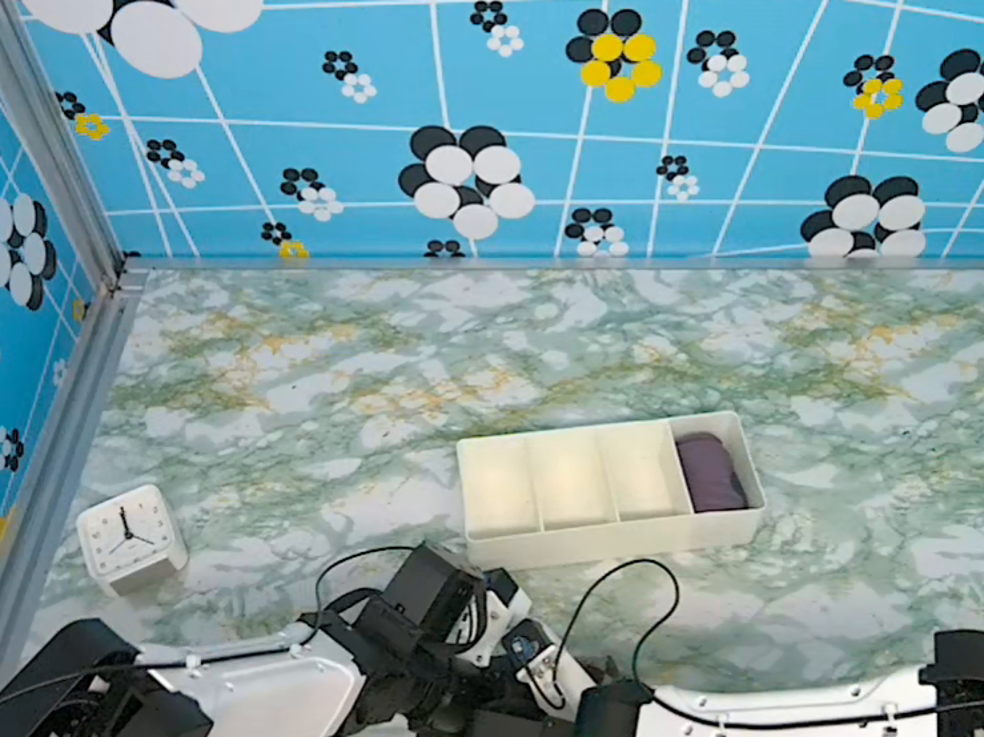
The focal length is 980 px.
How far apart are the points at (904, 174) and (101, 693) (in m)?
1.022
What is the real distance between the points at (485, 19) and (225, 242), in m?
0.462
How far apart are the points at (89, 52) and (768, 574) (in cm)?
88.2
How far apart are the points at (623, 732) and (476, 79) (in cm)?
72.4
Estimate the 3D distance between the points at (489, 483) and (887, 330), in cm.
51.5
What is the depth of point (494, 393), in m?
1.105
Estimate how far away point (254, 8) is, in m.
1.003
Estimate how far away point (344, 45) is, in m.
1.043
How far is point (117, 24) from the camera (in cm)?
101.0
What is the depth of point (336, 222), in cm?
121.5
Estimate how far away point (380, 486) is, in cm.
102.8
